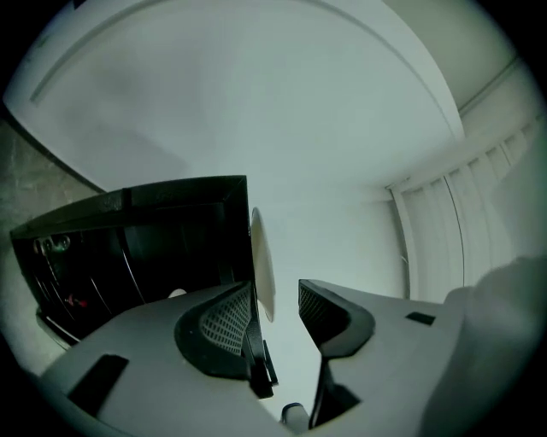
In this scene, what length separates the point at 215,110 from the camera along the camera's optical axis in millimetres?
331

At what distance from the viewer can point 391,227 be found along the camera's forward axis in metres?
1.173

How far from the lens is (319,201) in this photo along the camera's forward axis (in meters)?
0.999

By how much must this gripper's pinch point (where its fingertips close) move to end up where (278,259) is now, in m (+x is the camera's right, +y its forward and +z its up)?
(0.011, 0.766, -0.237)

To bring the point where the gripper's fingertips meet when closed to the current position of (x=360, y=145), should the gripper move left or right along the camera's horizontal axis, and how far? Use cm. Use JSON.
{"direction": "right", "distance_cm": 45.4}

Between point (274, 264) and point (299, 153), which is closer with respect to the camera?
point (299, 153)

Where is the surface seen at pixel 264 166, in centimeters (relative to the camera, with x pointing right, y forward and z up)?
(-6.1, 68.6, 28.3)

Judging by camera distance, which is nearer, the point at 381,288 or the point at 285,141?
the point at 285,141

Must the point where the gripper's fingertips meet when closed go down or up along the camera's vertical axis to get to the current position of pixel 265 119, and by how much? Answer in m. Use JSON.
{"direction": "up", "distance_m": 0.417}

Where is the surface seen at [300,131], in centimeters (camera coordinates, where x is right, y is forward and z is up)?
(10.5, 48.2, 36.4)

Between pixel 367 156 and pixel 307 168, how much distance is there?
407 millimetres

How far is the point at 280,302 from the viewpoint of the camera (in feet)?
2.655

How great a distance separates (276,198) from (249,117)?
1.938ft

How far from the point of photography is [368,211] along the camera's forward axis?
3.739ft

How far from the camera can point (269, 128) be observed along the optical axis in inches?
17.73

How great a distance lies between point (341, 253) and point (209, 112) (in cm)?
119.0

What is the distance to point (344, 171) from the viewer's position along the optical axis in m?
0.834

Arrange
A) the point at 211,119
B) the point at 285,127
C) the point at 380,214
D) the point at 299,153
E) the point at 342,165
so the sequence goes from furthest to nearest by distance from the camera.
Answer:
the point at 380,214, the point at 342,165, the point at 299,153, the point at 285,127, the point at 211,119

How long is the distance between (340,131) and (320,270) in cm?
90.0

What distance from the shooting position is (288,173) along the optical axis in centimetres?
78.1

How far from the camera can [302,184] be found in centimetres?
95.3

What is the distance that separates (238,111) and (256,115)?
68 millimetres

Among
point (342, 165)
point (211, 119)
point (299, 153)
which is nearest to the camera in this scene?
point (211, 119)

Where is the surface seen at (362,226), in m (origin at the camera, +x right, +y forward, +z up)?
(0.822, 1.080, -0.085)

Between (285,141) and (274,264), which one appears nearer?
(285,141)

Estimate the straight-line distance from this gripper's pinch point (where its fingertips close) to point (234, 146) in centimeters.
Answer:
56.8

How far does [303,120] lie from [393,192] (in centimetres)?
152.2
